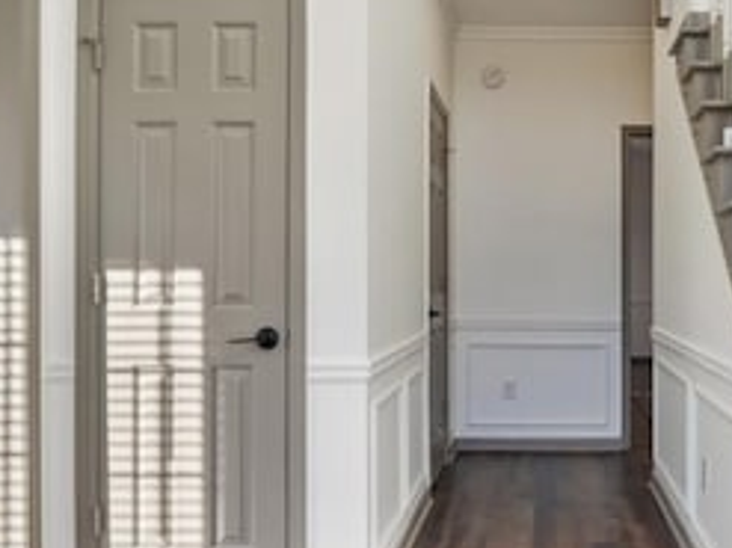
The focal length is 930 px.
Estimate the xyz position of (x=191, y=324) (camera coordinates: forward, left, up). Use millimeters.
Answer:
(3245, 555, -167)

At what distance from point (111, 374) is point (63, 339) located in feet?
0.61

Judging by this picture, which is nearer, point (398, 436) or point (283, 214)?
point (283, 214)

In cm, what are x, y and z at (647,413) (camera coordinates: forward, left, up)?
(728, -229, -113)

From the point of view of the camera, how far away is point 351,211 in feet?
10.2

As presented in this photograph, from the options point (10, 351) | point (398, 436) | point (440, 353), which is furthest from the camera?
point (440, 353)

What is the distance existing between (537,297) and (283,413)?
2.98 metres

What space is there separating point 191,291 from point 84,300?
13.5 inches

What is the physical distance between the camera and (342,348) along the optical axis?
3136 millimetres

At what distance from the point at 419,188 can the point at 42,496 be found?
2.10 m

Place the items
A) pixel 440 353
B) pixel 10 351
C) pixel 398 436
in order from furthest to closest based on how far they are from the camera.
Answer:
pixel 440 353
pixel 398 436
pixel 10 351

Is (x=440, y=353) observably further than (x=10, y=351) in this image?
Yes

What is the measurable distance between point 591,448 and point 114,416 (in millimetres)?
3332

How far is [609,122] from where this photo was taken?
18.9ft

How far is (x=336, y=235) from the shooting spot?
3133 millimetres

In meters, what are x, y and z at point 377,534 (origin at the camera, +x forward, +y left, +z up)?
(3.33, -0.06, -0.92)

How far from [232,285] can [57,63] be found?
92 centimetres

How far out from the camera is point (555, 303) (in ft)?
19.0

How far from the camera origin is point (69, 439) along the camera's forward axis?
3276 millimetres

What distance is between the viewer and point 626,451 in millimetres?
5647

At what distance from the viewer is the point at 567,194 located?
5.80 metres

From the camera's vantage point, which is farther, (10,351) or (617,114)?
(617,114)

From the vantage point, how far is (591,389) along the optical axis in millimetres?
5729
